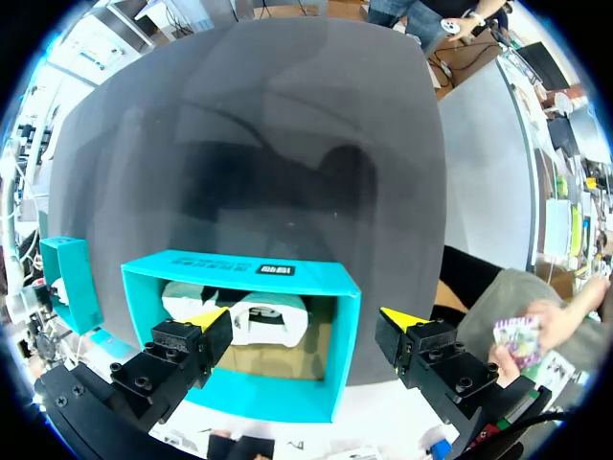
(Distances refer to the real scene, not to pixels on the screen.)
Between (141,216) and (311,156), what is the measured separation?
1.334ft

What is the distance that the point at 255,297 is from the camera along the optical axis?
285mm

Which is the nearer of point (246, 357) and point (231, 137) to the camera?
point (231, 137)

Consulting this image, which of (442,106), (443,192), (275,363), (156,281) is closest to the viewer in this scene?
(156,281)

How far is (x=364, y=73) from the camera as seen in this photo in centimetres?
32.7

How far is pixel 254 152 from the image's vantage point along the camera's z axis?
1.141ft

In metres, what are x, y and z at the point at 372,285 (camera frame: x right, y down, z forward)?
(0.131, 0.099, 0.374)

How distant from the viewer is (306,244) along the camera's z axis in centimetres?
36.5

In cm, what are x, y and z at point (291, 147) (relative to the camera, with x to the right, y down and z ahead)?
(-2.5, -16.0, 34.7)

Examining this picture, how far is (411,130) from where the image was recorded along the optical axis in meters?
0.341

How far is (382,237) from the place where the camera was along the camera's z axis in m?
0.364

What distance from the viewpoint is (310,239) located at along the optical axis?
14.34 inches

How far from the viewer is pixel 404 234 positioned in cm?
36.4

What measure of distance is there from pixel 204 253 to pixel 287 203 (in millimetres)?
190

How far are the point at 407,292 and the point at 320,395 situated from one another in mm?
296

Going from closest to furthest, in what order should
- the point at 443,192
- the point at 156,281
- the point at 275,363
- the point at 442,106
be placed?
the point at 156,281 < the point at 443,192 < the point at 275,363 < the point at 442,106

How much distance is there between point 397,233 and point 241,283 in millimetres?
294

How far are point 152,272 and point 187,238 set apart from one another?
0.143 m

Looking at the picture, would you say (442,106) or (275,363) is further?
(442,106)

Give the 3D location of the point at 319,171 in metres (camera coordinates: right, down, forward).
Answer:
(0.026, -0.114, 0.352)

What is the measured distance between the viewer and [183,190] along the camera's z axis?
35.4cm

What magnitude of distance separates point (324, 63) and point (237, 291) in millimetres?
487
